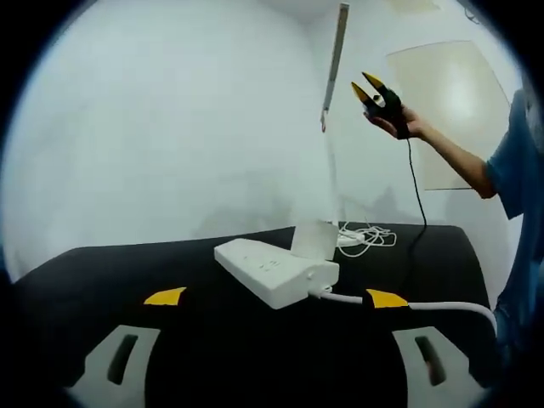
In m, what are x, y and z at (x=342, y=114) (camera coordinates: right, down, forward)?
(0.359, -0.521, 0.844)

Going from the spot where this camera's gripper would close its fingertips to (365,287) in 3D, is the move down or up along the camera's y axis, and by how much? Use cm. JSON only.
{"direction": "down", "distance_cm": 4.3}

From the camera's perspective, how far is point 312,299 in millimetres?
171

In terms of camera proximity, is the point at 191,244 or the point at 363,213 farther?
the point at 363,213

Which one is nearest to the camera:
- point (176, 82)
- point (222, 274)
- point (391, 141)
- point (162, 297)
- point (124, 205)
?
point (162, 297)

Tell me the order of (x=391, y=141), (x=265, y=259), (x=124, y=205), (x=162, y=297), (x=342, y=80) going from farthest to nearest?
(x=342, y=80)
(x=391, y=141)
(x=124, y=205)
(x=265, y=259)
(x=162, y=297)

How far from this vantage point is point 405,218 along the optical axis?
2.166 feet

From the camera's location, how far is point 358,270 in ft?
0.79

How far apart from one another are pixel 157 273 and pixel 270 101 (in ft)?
2.63

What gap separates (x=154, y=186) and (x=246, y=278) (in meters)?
0.48

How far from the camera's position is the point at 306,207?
0.86m

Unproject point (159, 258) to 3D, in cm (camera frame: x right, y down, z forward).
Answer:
(-25.2, 10.6, 31.4)

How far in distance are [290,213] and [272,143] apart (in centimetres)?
32.2

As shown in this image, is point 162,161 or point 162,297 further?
point 162,161

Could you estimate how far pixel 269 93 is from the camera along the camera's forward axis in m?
0.73

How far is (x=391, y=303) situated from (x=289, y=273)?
0.363ft

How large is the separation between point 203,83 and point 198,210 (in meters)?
0.50

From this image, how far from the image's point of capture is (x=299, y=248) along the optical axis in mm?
226

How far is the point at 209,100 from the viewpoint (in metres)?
0.57

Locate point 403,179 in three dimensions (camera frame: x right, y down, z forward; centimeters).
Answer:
(56.0, -13.1, 65.3)

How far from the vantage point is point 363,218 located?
2.732ft

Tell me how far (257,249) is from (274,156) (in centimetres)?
56.2

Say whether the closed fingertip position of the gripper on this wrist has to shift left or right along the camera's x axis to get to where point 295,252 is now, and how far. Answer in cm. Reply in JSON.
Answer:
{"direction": "right", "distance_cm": 2.6}

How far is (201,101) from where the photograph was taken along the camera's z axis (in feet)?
1.81

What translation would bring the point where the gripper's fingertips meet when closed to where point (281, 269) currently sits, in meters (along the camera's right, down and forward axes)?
(0.007, 0.014, 0.059)

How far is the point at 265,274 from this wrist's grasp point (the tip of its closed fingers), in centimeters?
6.1
